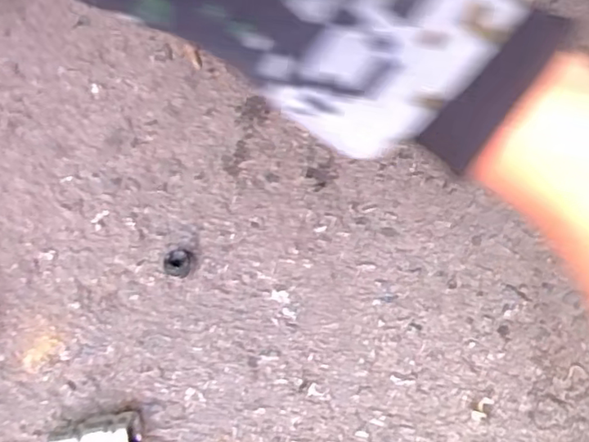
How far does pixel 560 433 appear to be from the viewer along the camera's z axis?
27.7 centimetres

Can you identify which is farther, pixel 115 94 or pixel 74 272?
pixel 115 94

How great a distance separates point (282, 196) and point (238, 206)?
0.085 ft

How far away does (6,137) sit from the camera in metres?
0.380

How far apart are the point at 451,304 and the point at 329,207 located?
0.088 metres

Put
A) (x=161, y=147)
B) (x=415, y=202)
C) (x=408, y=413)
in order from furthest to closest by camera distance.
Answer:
(x=161, y=147) > (x=415, y=202) > (x=408, y=413)

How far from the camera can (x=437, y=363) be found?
0.297m

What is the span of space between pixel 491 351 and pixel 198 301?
0.517ft

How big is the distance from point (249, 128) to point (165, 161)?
5.4 centimetres

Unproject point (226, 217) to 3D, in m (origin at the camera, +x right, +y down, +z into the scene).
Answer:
(-0.038, -0.002, 0.344)

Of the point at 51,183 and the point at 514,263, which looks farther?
the point at 51,183

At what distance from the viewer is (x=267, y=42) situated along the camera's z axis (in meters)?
0.155

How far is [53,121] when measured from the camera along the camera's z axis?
381 mm

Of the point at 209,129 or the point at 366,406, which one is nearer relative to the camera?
the point at 366,406

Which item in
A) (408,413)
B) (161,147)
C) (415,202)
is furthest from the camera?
(161,147)

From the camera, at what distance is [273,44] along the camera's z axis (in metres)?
0.154

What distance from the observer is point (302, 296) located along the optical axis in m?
0.319

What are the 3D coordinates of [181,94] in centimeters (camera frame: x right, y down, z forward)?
(-7.0, -7.9, 38.2)

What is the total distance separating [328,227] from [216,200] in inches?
2.65

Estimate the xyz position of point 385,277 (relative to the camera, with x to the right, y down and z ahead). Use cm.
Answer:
(5.0, 3.1, 31.8)

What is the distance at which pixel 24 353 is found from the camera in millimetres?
322

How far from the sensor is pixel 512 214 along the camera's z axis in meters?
0.323

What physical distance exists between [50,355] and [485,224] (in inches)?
9.56
